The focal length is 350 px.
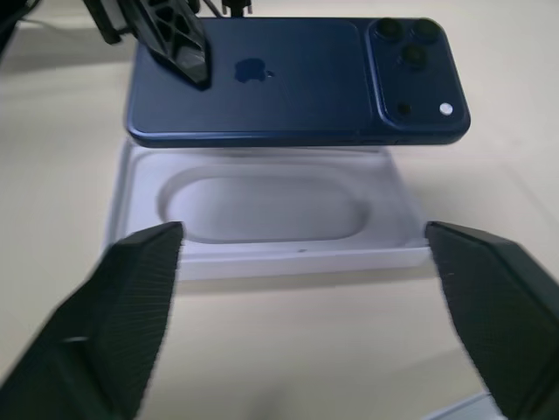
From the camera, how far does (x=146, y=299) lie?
0.235ft

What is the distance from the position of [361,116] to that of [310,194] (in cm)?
7.5

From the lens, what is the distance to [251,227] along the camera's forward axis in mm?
201

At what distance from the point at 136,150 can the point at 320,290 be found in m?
0.15

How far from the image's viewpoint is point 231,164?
231 millimetres

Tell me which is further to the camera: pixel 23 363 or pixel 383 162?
pixel 383 162

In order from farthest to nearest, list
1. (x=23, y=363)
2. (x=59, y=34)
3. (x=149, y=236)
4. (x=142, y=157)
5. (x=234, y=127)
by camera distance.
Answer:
(x=59, y=34)
(x=142, y=157)
(x=234, y=127)
(x=149, y=236)
(x=23, y=363)

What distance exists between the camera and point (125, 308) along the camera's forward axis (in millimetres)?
63

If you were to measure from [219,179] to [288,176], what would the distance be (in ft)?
0.15

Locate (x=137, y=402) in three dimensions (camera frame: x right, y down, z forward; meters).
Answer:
(-0.027, 0.038, 0.067)

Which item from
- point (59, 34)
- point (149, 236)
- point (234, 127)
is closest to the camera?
point (149, 236)

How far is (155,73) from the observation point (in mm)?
162

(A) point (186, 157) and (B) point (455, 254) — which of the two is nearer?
(B) point (455, 254)

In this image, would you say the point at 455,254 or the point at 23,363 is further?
the point at 455,254

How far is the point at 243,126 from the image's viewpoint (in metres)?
0.15

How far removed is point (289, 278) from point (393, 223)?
0.254 ft

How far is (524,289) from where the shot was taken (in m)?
0.06

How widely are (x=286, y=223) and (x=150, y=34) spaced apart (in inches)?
4.74

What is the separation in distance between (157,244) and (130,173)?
0.502ft

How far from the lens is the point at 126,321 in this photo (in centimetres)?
6.4

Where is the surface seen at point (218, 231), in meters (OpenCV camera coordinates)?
(-0.032, 0.012, 0.196)

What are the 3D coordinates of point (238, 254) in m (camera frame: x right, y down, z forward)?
(-0.019, 0.024, 0.187)

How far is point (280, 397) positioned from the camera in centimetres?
14.6
